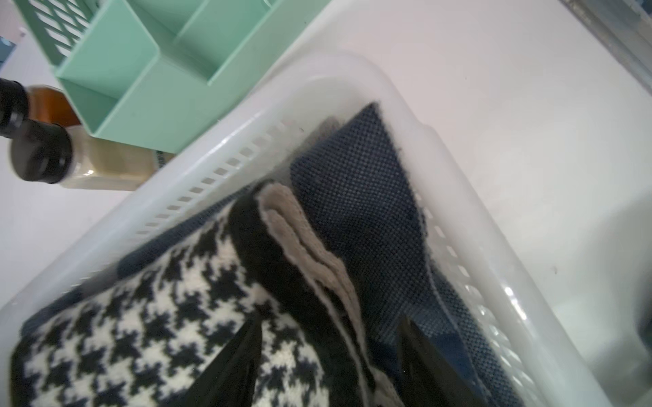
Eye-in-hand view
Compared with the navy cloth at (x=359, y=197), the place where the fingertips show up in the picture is lower.
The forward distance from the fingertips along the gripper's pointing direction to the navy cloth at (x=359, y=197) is 4 cm.
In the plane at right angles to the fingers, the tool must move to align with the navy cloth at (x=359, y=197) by 2 cm right and 4 cm up.
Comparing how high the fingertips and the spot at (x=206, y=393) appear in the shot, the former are higher.
